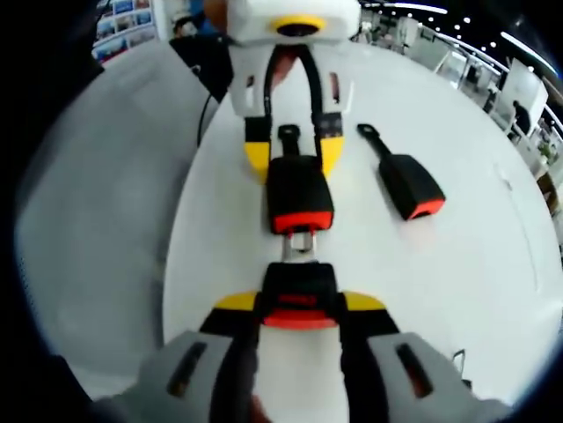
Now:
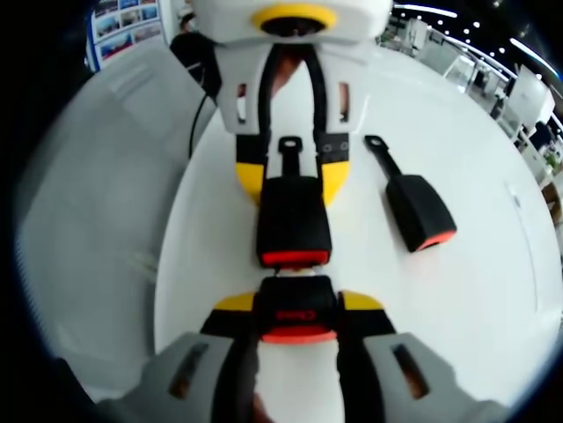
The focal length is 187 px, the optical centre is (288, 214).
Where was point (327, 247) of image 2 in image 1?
[330, 209]
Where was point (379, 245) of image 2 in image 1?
[375, 214]
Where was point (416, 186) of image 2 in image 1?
[406, 163]
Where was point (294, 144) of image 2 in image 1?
[291, 131]
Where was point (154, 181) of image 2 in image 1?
[164, 168]
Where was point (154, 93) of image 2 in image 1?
[163, 89]
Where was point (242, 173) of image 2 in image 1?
[251, 151]
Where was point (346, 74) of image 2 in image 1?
[334, 66]
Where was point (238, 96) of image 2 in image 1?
[247, 86]
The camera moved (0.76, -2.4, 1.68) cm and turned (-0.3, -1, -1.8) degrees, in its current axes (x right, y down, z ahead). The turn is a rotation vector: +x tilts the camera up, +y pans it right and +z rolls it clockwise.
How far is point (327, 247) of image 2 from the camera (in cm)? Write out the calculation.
In image 1: (330, 209)
Lens distortion: small
Without the rotation = (330, 209) rotated by (0.3, 1, 1.8) degrees = (334, 209)
Shift in y = 209 - 247 = -38 px
Pixels from centre = 209 - 214 = -5 px
Depth = (focal length * move down - pixels from centre * move ahead) / shift = (187 * (-2.4) - (-5) * 1.68) / (-38) = (-448.8 - (-8.4)) / (-38) = -440.4 / (-38) = 11.6 cm
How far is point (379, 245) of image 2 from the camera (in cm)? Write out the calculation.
In image 1: (375, 214)
Lens distortion: too large to triangulate
Estimated depth ≈ 14.2 cm
